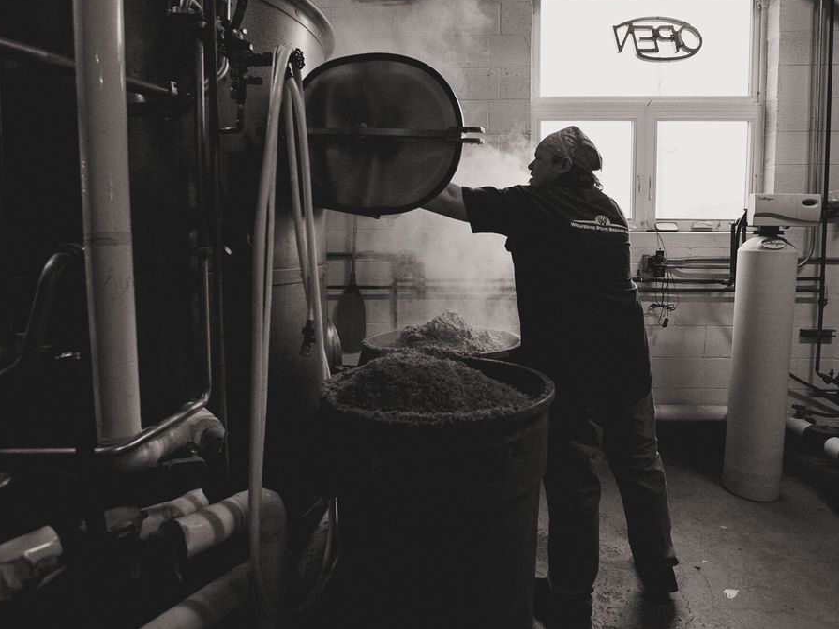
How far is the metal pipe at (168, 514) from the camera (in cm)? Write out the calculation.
Opposite edges: (139, 531), (206, 497)
True span ≈ 18.0 cm
Span in the image = √((206 - 139)² + (531 - 497)²) = 75 px
Focal length ≈ 540 px
Distance from the camera = focal length × true span / span in the image = 540 × 18.0 / 75 = 129.6 cm
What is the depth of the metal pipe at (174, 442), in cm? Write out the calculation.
Opposite edges: (114, 471), (215, 415)
True span ≈ 26.8 cm
Span in the image = √((215 - 114)² + (471 - 415)²) = 115 px
Distance from the camera = focal length × true span / span in the image = 540 × 26.8 / 115 = 125.8 cm
